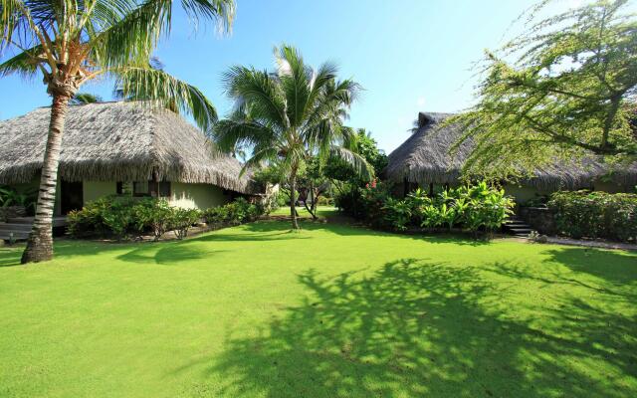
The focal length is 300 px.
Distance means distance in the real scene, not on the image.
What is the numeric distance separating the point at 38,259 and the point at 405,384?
6.74 meters

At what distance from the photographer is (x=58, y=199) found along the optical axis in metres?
11.1

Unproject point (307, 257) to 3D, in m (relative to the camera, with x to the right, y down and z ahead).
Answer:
(-0.24, 1.25, 6.36)

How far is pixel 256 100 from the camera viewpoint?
369 inches

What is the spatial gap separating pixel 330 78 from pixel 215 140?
4268mm

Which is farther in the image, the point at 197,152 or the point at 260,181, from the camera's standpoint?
the point at 260,181

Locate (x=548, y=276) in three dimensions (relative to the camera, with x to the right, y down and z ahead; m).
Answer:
(3.97, 1.33, 5.12)

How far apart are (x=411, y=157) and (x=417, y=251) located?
18.4ft

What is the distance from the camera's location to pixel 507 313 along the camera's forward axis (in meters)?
3.48

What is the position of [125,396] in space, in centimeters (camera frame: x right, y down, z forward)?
(-130, 133, 200)

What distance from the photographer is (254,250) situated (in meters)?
7.05

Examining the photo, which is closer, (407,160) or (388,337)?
(388,337)

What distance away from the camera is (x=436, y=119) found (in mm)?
15242

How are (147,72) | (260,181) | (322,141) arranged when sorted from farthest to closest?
(260,181), (322,141), (147,72)

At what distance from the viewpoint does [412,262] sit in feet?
20.0

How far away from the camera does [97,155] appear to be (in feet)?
32.1

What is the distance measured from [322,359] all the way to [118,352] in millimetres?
1742

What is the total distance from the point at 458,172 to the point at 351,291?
9.41 metres

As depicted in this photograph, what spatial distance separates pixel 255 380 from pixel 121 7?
7067 millimetres

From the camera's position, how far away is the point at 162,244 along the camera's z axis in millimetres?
7883

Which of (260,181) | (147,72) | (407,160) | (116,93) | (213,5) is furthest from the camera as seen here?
(116,93)

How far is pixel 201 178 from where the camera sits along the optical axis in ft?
35.9

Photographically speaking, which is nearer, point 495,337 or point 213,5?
point 495,337
